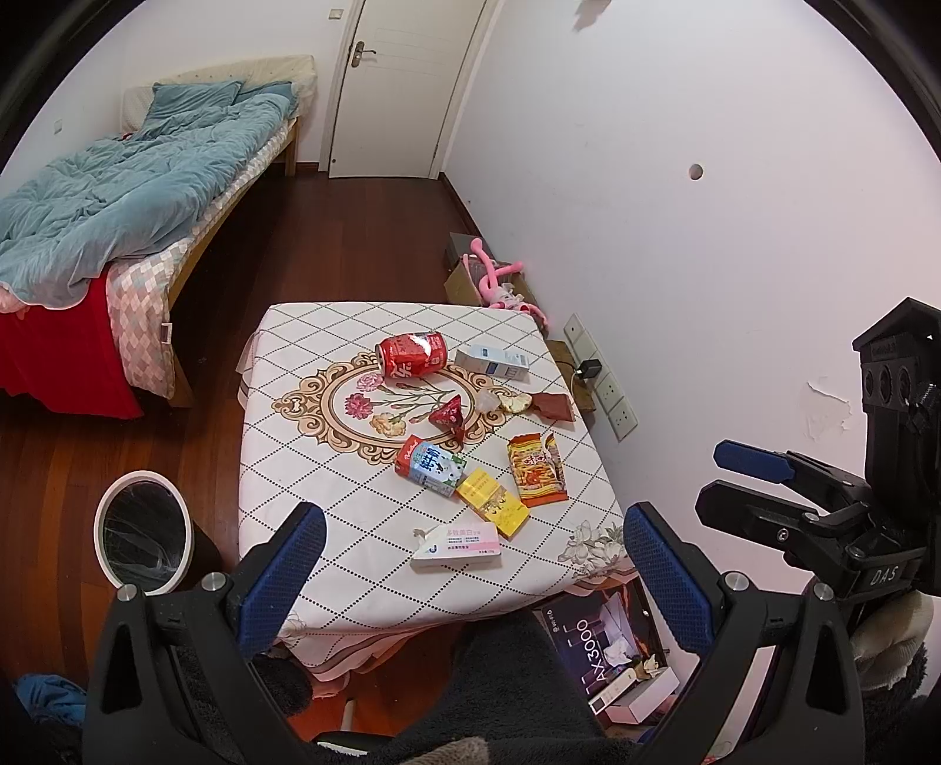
What's the physical length of the yellow packet @ (493, 502)? Reply in plain English. Based on the photo, the length of the yellow packet @ (493, 502) is estimated at 102 mm.
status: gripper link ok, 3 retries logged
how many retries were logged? 3 retries
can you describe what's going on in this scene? it's a bedroom with a small table covered in a patterned white cloth, with a can, some small cartons and crumpled wrappers scattered on it. there's a bed against the left side, a closed white door at the back and a bin on the wooden floor. grippers with blue pads reach in from the bottom and right.
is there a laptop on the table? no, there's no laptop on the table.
What is the distance between the camera and the milk carton @ (430, 465)? Reply in plain English. The depth of the milk carton @ (430, 465) is 466 mm.
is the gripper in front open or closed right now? it's open, with its two blue pads spread wide apart.
